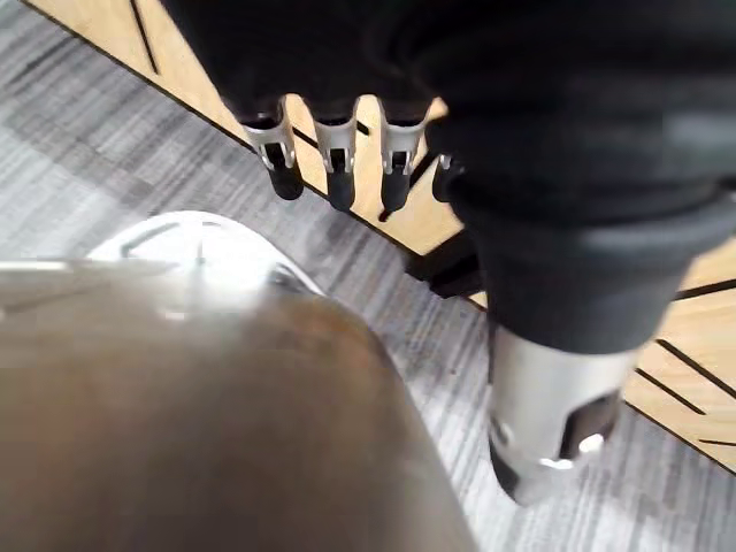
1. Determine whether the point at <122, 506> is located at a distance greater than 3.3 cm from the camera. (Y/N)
Y
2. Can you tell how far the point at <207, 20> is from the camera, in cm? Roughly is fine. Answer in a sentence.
Measured from the camera, the point at <207, 20> is 7 cm away.
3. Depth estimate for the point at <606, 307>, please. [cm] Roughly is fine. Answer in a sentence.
Measured from the camera, the point at <606, 307> is 6 cm away.
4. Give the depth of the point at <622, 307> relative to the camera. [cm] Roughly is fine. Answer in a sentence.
The point at <622, 307> sits 6 cm from the camera.
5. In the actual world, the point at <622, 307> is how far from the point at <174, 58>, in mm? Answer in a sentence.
The estimated distance from the point at <174, 58> to the point at <622, 307> is 784 mm.
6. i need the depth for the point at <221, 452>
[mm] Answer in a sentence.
The z-distance from the camera to the point at <221, 452> is 84 mm.
